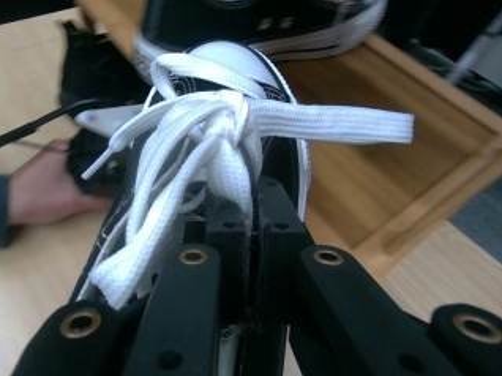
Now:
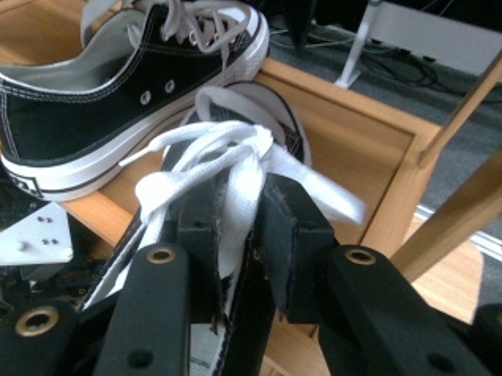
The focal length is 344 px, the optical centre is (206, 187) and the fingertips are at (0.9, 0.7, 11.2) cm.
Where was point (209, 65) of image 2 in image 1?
[323, 15]
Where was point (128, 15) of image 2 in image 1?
out of view
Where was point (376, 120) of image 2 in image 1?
[464, 114]
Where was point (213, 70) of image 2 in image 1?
[325, 22]
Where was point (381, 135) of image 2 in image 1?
[464, 126]
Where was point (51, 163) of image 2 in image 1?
[177, 49]
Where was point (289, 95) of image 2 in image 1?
[384, 70]
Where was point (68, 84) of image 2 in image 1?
out of view
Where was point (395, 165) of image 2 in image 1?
[468, 152]
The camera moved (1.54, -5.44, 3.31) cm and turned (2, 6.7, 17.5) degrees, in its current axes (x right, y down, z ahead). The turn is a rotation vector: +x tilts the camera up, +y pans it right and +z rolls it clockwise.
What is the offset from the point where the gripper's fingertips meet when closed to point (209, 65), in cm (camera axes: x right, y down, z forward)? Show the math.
Same point in image 1: (323, 15)
Lens distortion: small
Corrected for the turn = (323, 15) rotated by (-2, -6.7, -17.5) degrees = (226, 13)
Shift in y = 13 − 65 = -52 px
Pixels from centre = 13 − 187 = -174 px
Depth = (focal length × move down − pixels from centre × move ahead) / shift = (344 × (-5.44) − (-174) × 3.31) / (-52) = (-1871.36 − (-575.94)) / (-52) = -1295.42 / (-52) = 24.9 cm
Right of the camera = (x − centre x) × depth / focal length = (209 − 206) × 24.9 / 344 = 0.2 cm
Down from the camera = (y − centre y) × depth / focal length = (65 − 187) × 24.9 / 344 = -8.8 cm
From the fingertips = (right, down, depth) − fingertips = (0.2, -8.8, 24.9) − (0.9, 0.7, 11.2) = (-0.7, -9.5, 13.7) cm
If I closed now, would that point be between the fingertips? no
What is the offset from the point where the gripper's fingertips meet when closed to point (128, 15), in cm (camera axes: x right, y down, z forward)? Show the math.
Same point in image 1: out of view, so can't triangulate
Depth by eye ≈ 21.5 cm
Right of the camera = (x − centre x) × depth / focal length = (128 − 206) × 21.5 / 344 = -4.9 cm
Down from the camera = (y − centre y) × depth / focal length = (15 − 187) × 21.5 / 344 = -10.8 cm
From the fingertips = (right, down, depth) − fingertips = (-4.9, -10.8, 21.5) − (0.9, 0.7, 11.2) = (-5.8, -11.5, 10.3) cm
If I closed now, would that point be between the fingertips? no
